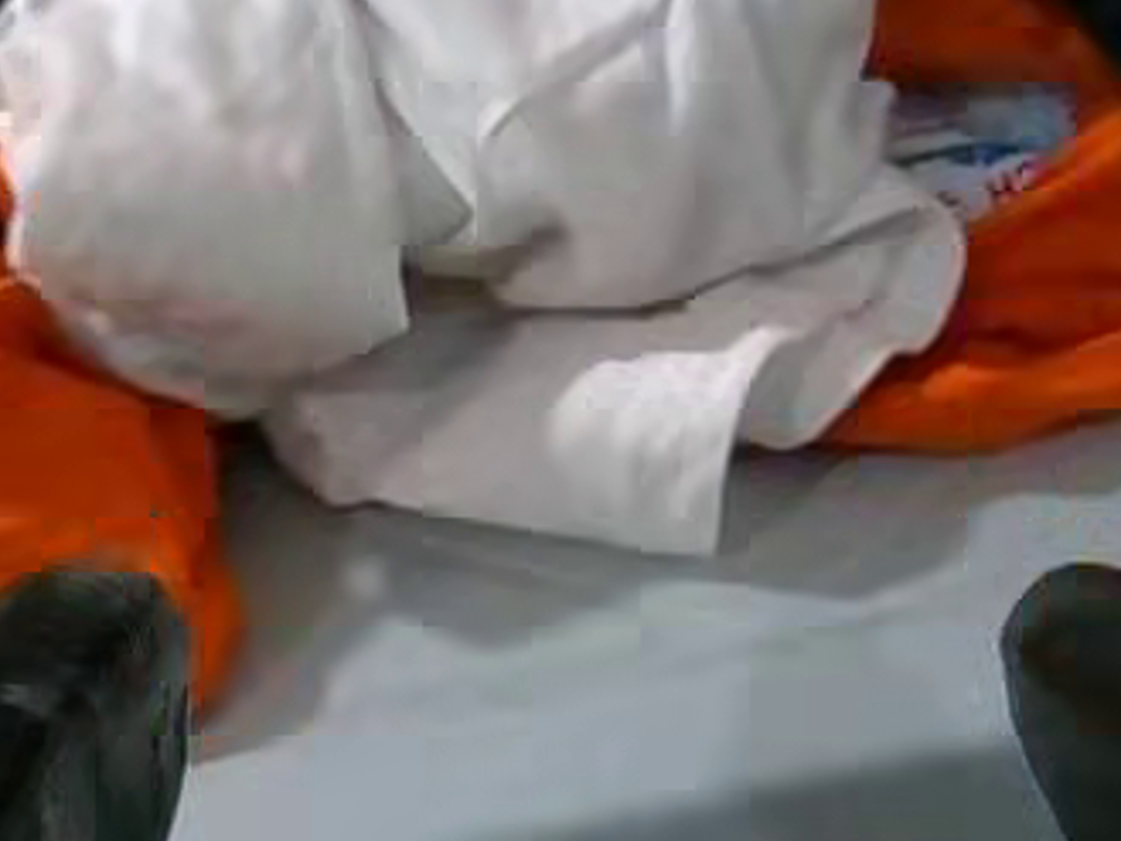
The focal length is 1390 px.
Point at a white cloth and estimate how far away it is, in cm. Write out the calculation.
Location: (512, 25)
Edges: (8, 153), (877, 153)
Apparent size = 877 - 8 = 869 px
Actual size: about 13.5 cm
Depth = focal length * actual size / apparent size = 1390 * 13.5 / 869 = 21.6 cm
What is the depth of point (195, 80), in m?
0.209
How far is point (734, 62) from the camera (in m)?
0.217
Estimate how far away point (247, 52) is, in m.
0.213
